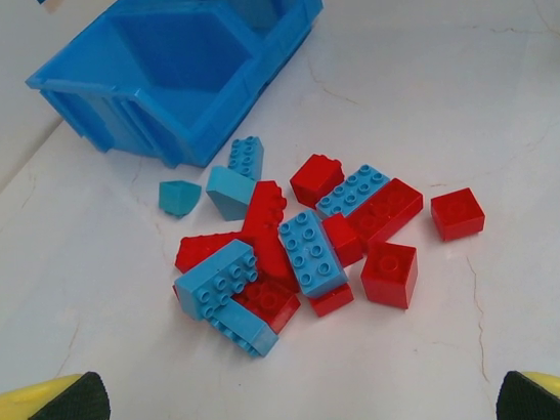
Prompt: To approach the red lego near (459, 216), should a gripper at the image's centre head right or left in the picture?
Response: right

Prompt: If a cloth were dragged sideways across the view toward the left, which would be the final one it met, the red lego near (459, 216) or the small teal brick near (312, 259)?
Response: the small teal brick

